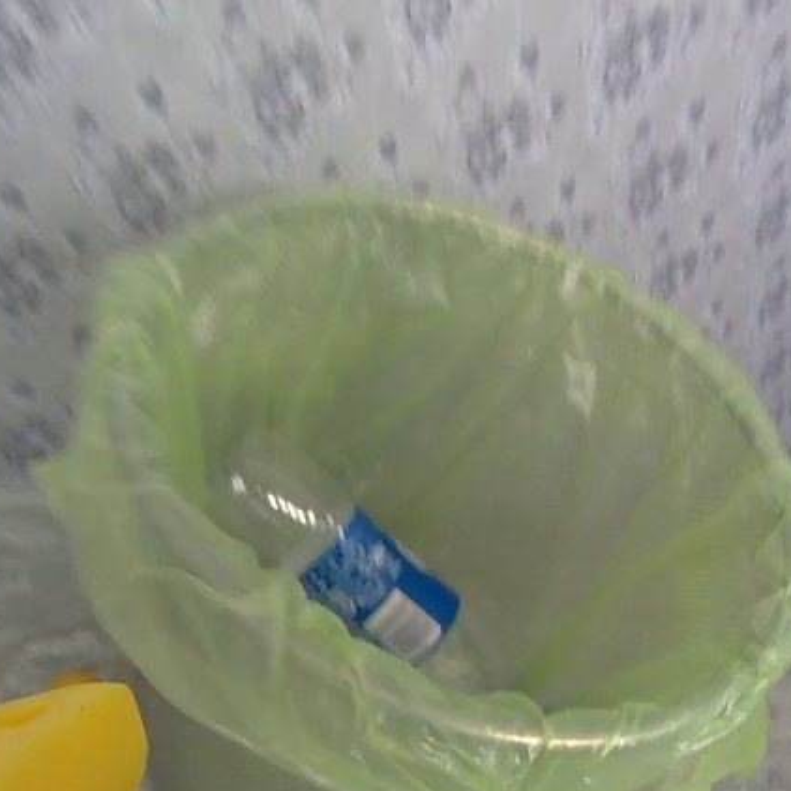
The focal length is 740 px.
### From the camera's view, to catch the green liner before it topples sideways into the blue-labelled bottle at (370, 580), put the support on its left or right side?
Left.

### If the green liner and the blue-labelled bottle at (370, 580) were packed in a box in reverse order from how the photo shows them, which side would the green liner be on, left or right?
Left.

